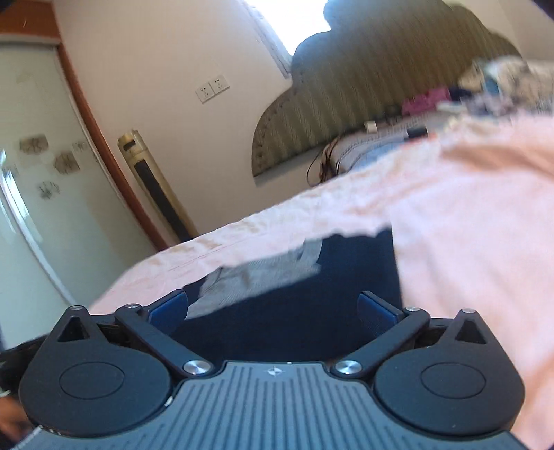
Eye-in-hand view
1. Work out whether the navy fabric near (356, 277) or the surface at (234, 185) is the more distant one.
surface at (234, 185)
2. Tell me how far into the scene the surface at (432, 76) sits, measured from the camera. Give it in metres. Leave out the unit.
0.995
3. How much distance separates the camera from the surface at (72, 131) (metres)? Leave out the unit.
1.083
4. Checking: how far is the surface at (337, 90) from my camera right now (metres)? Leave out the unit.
1.096
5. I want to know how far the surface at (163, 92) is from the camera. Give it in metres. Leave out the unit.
1.173
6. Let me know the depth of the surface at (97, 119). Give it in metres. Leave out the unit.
1.224
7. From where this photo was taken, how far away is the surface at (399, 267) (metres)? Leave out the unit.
0.233
